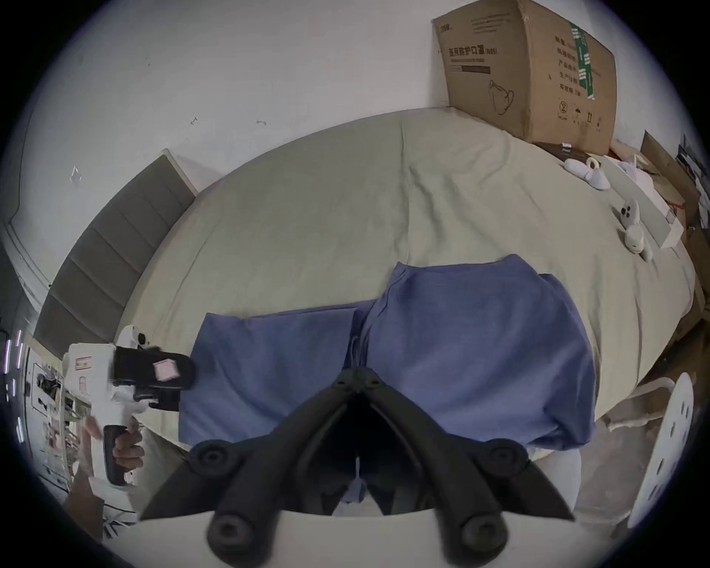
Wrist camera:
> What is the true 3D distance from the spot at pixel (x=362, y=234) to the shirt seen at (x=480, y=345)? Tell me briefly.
roughly 0.201 metres
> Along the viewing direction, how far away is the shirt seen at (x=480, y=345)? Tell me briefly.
0.153 metres or so.
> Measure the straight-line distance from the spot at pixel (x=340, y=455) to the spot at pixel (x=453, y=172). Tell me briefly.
Roughly 0.415 metres.
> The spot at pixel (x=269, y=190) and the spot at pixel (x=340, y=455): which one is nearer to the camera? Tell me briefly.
It's the spot at pixel (x=340, y=455).
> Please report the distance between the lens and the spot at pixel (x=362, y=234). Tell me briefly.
The depth is 0.282 metres.
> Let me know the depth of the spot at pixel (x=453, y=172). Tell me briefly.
Roughly 0.320 metres.
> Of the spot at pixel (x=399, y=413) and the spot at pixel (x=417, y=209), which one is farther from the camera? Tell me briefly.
It's the spot at pixel (x=417, y=209).
